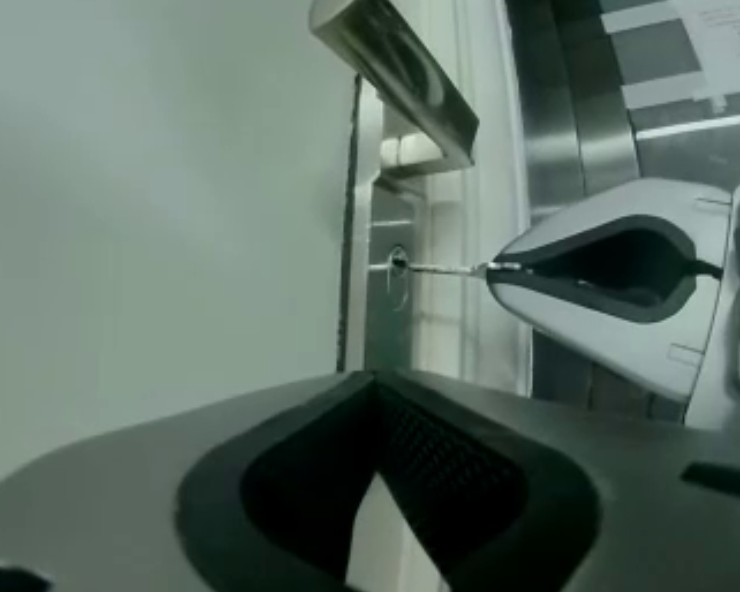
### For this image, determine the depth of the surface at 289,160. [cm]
Its depth is about 14.8 cm.

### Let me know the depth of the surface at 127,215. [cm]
It's 9.6 cm away.

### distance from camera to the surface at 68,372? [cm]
The depth is 8.5 cm.

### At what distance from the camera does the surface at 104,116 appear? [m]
The camera is 0.083 m from the surface at 104,116.

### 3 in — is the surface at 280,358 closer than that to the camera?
no

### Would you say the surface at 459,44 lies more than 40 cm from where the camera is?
no

